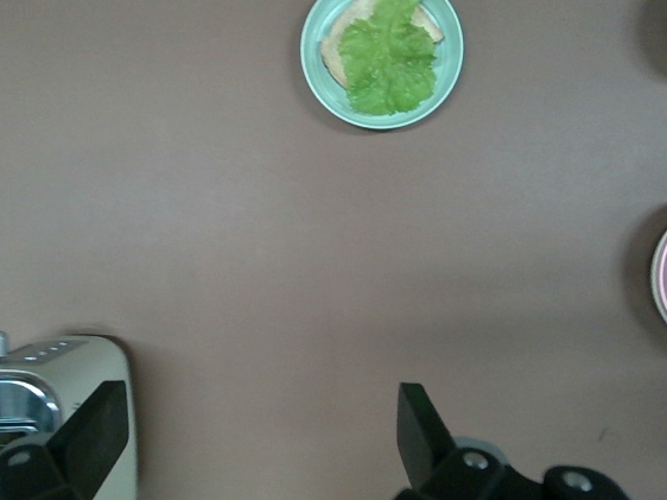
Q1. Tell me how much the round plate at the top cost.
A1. The photo doesn't show what the plate cost, so I can't tell.

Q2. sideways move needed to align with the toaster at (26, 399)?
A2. Left 24.2 centimetres

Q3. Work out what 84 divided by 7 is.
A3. 84 divided by 7 is 12.

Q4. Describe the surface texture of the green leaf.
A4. Ruffled and crinkly

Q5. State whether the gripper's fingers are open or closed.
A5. Open

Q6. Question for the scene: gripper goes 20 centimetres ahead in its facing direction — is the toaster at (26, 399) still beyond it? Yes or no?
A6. Yes

